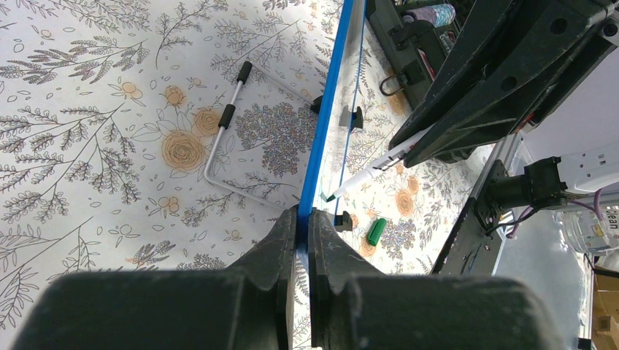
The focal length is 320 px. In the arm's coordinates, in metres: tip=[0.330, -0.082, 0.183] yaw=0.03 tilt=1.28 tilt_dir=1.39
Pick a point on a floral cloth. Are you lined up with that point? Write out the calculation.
Floral cloth: at (119, 67)
Going straight down, the gripper lands at: (198, 249)
Gap right in the picture ≈ -0.090 m
Gap up in the picture ≈ 0.153 m
Picture right, in the arm's axes = (cos(yaw), sin(yaw)) = (cos(0.03), sin(0.03)) = (1.000, 0.030)
Picture up, in the arm's axes = (-sin(yaw), cos(yaw)) = (-0.030, 1.000)
Move = gap right * picture right + gap up * picture up = -0.090 * (1.000, 0.030) + 0.153 * (-0.030, 1.000) = (-0.095, 0.150) m
Target = tip + move = (0.330, -0.082) + (-0.095, 0.150) = (0.235, 0.068) m
Length of the move = sqrt((-0.095)^2 + 0.150^2) = 0.178 m
Lined up (within 0.02 m)? 0.178 >= 0.02, so no
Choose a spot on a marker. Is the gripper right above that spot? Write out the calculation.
Marker: at (392, 157)
Going straight down, the gripper lands at: (198, 249)
Gap right in the picture ≈ 0.079 m
Gap up in the picture ≈ 0.055 m
Picture right, in the arm's axes = (cos(yaw), sin(yaw)) = (cos(0.03), sin(0.03)) = (1.000, 0.030)
Picture up, in the arm's axes = (-sin(yaw), cos(yaw)) = (-0.030, 1.000)
Move = gap right * picture right + gap up * picture up = 0.079 * (1.000, 0.030) + 0.055 * (-0.030, 1.000) = (0.077, 0.057) m
Target = tip + move = (0.330, -0.082) + (0.077, 0.057) = (0.407, -0.025) m
Length of the move = sqrt(0.077^2 + 0.057^2) = 0.096 m
Lined up (within 0.02 m)? 0.096 >= 0.02, so no
